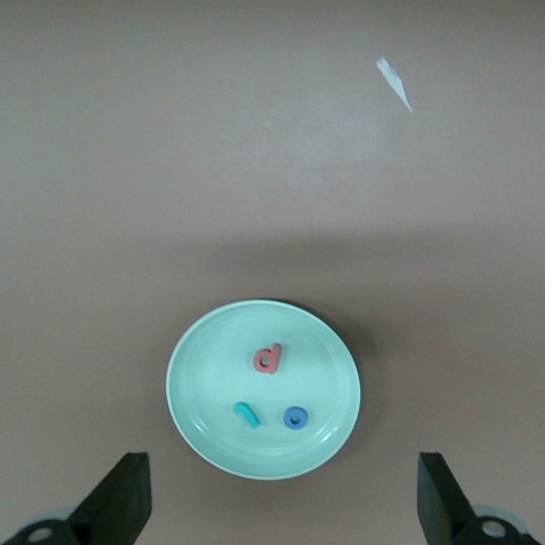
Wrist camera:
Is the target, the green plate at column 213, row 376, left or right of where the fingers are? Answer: Left
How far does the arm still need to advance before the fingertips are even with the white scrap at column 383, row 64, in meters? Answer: 0.277 meters
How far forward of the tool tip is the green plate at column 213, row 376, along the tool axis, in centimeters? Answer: 31.9 centimeters
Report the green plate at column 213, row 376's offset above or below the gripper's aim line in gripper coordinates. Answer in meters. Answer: Down by 0.058 meters
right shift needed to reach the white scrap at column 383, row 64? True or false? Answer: True
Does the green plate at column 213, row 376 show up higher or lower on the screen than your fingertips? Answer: Higher
